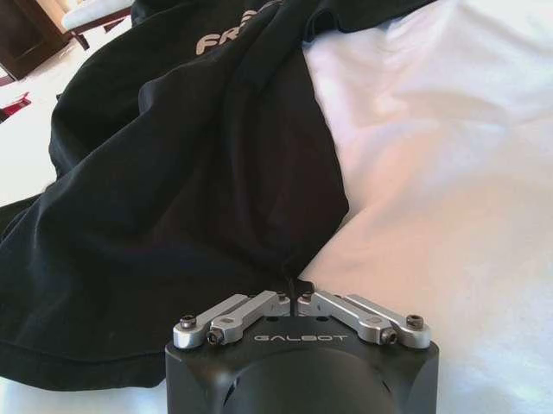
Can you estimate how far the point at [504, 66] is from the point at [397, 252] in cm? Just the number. 16.1
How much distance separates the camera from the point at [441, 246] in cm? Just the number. 17.9
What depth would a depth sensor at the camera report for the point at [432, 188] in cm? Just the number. 20.2
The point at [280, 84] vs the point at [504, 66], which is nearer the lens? point at [504, 66]
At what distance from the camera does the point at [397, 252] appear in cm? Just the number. 18.6
